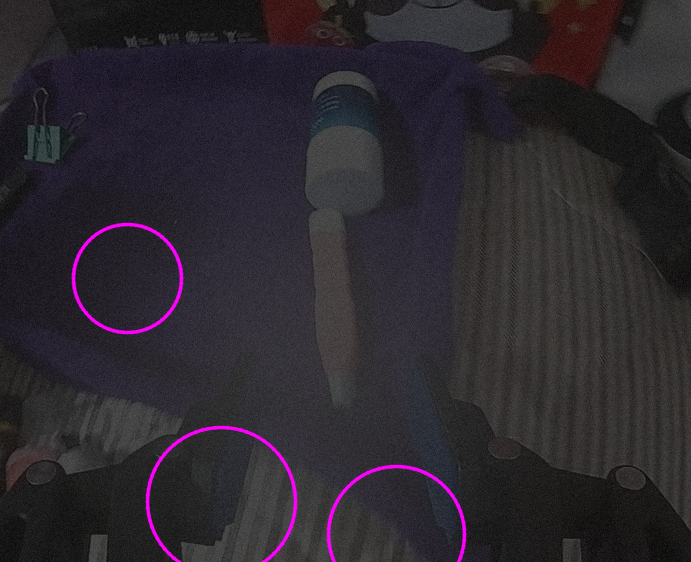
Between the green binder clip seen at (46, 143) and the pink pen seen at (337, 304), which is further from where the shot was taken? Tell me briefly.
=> The farther one is the green binder clip.
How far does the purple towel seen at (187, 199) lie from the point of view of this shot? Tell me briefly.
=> 222 mm.
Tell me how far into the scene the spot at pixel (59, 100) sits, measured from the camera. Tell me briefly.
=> That's 271 mm.
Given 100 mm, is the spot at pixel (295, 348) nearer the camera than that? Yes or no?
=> no
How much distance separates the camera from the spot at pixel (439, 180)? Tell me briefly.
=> Close to 184 mm.
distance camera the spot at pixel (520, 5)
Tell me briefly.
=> Close to 201 mm.
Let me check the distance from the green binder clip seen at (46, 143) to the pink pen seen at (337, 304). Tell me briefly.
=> About 240 mm apart.
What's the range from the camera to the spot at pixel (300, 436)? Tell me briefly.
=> Looks like 147 mm.
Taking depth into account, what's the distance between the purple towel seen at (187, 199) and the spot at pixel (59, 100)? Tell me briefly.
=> I get 182 mm.
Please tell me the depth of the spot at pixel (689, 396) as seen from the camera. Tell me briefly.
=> The spot at pixel (689, 396) sits about 157 mm away.
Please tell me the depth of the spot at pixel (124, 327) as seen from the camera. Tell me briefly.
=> That's 187 mm.
